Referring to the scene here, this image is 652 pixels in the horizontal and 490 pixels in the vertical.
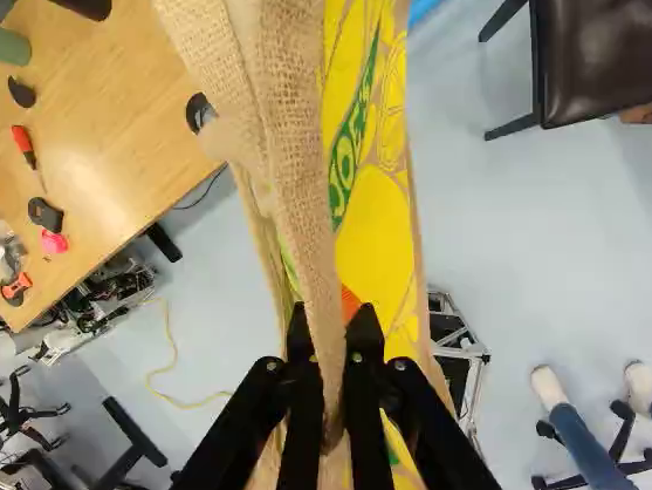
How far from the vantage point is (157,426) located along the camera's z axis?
187.8cm

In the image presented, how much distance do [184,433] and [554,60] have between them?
8.486 ft

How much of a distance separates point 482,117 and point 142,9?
3.959 ft

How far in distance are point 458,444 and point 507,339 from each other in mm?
1592

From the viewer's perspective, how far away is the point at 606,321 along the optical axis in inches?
50.19

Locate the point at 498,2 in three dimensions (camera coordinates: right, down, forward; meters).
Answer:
(0.680, -0.957, 1.063)

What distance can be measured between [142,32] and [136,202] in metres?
0.375

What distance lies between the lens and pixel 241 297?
5.071ft

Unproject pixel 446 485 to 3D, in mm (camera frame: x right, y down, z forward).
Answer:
(38, 77, 87)

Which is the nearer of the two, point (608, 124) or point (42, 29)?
point (42, 29)

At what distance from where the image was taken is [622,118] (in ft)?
3.481

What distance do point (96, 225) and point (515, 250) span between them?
1.569 m

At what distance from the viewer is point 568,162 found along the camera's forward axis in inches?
45.52

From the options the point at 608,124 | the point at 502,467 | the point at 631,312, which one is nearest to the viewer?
the point at 608,124

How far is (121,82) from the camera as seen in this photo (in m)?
0.638

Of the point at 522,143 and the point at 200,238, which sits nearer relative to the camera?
the point at 522,143

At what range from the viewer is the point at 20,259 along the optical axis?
0.799 metres

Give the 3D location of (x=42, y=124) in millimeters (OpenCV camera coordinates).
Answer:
(-706, -299, 697)

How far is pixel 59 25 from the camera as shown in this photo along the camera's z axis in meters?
0.631

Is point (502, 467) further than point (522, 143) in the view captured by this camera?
Yes

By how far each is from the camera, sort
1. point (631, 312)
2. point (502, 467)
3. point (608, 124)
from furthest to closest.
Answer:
point (502, 467) > point (631, 312) > point (608, 124)

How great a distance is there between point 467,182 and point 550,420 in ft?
3.937

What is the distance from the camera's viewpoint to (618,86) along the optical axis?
71.1cm
